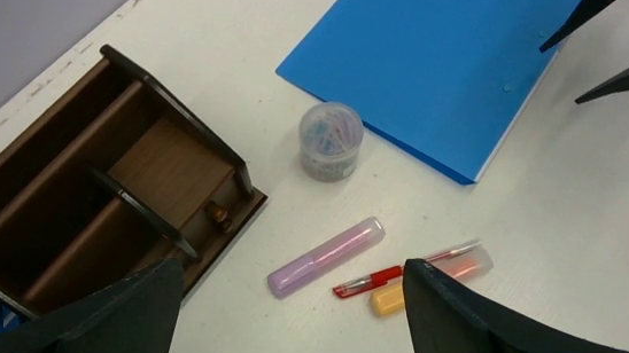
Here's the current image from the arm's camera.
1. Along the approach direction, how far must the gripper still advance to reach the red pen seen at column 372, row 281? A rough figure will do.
13 cm.
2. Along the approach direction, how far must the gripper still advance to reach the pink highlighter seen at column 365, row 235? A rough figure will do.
17 cm.
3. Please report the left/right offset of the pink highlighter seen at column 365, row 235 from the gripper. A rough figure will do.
Right 6 cm.
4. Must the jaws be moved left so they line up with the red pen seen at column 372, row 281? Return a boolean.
False
